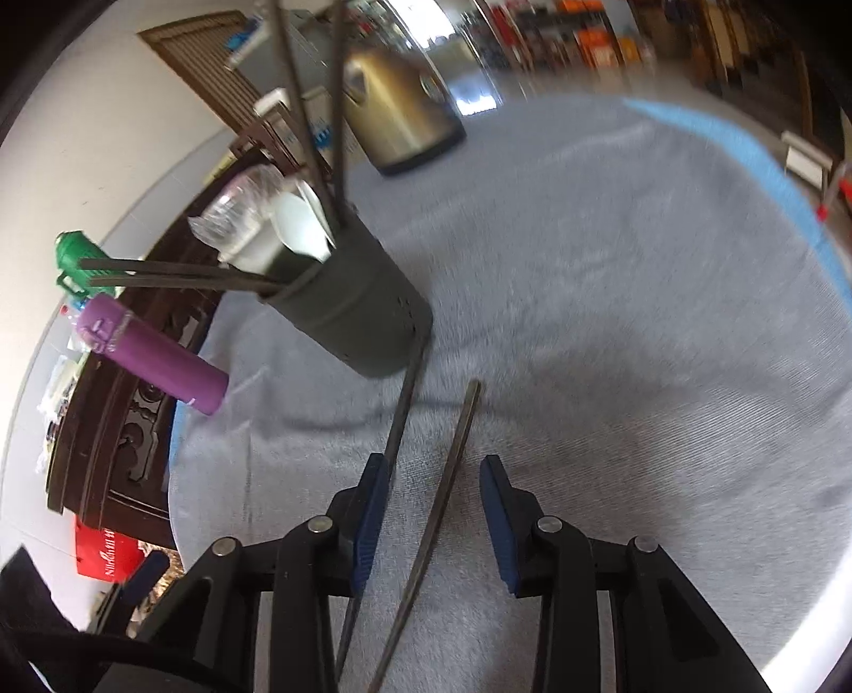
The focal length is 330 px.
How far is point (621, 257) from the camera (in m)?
0.187
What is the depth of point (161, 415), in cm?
43.8
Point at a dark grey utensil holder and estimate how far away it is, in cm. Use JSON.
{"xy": [356, 304], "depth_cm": 18.0}
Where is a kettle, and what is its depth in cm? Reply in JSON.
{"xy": [403, 121], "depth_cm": 34.6}
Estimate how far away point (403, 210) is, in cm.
35.6
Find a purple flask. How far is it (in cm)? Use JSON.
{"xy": [155, 364], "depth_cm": 28.3}
